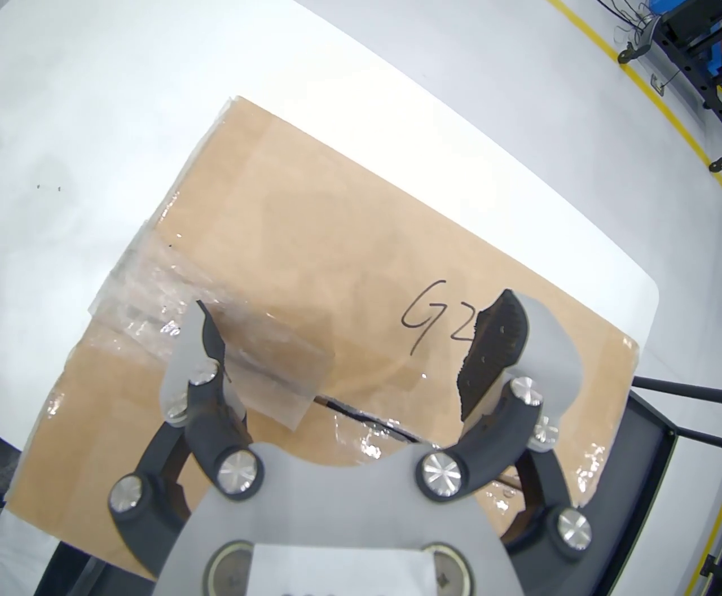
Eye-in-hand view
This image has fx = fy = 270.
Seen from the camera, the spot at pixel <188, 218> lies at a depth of 12.5 cm.
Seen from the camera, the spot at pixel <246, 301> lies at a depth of 13.0 cm.
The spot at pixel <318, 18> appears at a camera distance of 31.9 cm.
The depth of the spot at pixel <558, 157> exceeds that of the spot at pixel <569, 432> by 100.7 cm.
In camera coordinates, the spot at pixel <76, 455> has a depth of 11.2 cm.
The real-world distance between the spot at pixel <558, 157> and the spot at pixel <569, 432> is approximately 146.9 cm.
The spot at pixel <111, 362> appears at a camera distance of 11.7 cm.
